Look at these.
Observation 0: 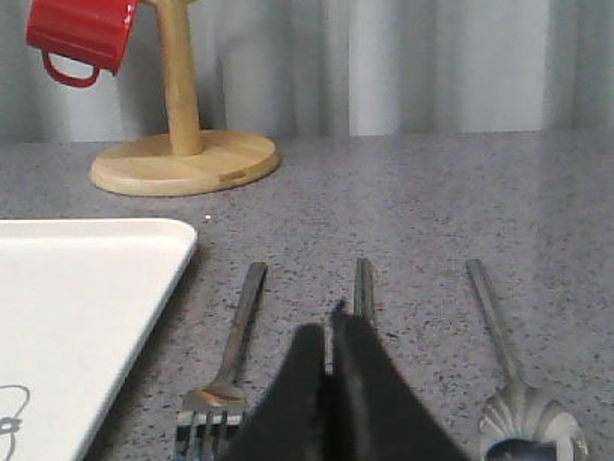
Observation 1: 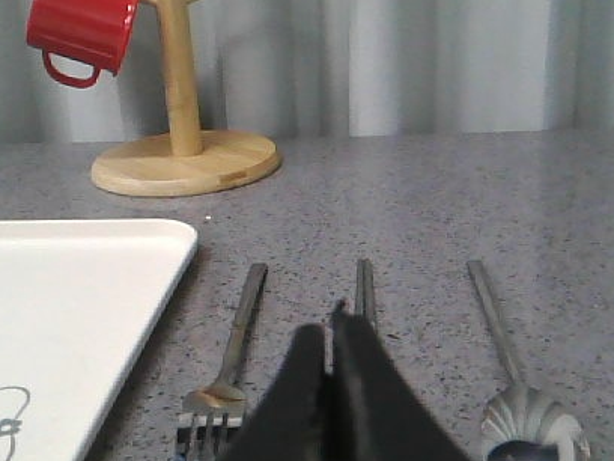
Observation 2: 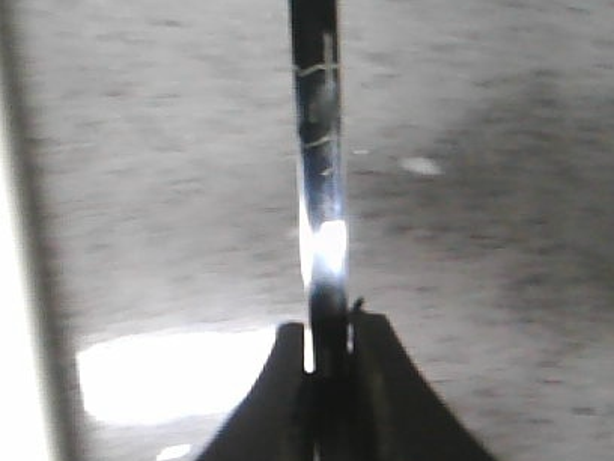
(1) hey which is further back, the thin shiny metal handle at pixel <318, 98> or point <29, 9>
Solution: Point <29, 9>, by depth.
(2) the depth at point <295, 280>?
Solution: Close to 8.0 in.
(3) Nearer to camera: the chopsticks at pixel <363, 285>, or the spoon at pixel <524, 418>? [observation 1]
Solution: The spoon.
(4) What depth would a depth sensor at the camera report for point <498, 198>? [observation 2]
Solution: Roughly 7.6 in.
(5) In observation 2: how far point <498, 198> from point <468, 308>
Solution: Approximately 1.2 in.
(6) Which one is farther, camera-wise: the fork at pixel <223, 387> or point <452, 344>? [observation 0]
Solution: Point <452, 344>, by depth.
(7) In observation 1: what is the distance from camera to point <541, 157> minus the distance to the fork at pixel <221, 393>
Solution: My estimate is 12.0 in.
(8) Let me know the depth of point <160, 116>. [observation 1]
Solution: Looks like 27.5 in.
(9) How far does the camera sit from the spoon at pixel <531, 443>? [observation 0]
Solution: It's about 10.4 in away.
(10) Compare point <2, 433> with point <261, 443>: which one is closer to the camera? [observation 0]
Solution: It's point <261, 443>.
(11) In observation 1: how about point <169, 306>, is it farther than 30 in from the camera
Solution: No.
